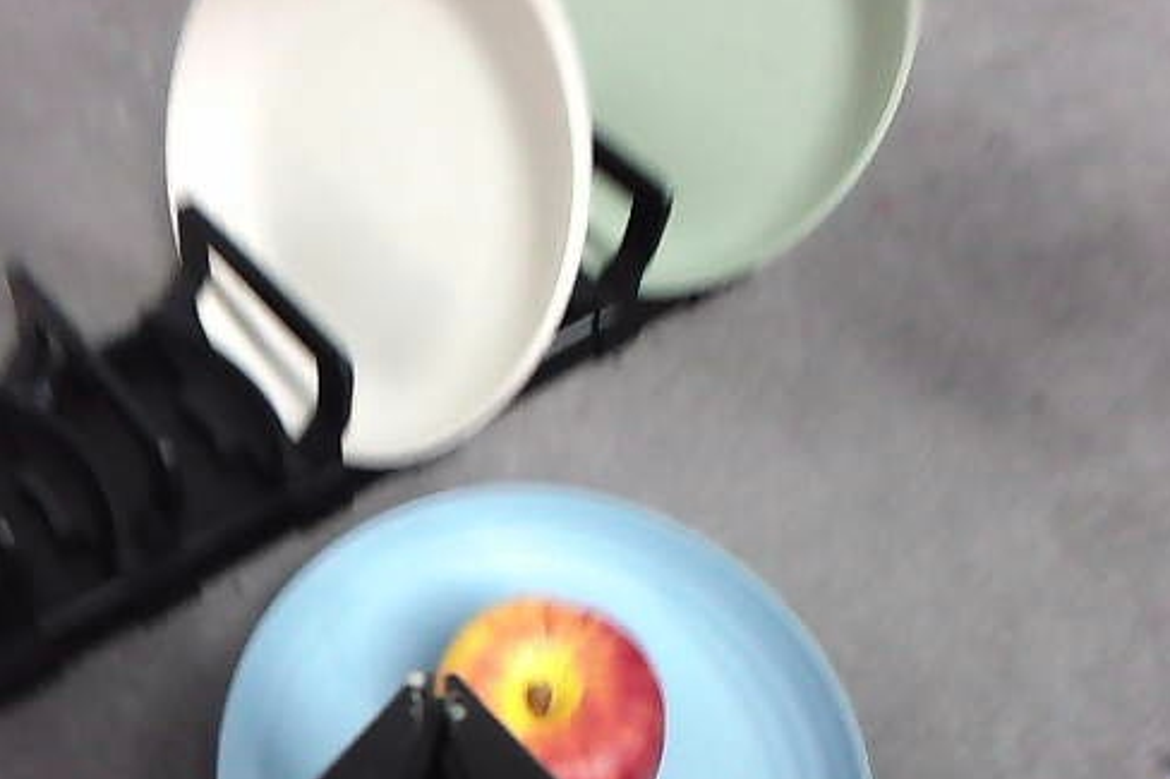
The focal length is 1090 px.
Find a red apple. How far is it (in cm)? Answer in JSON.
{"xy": [552, 669], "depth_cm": 30.4}
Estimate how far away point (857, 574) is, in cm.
41.5
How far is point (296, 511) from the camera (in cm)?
40.2
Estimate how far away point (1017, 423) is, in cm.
46.3
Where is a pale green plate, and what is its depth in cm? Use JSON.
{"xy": [744, 41], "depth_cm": 43.7}
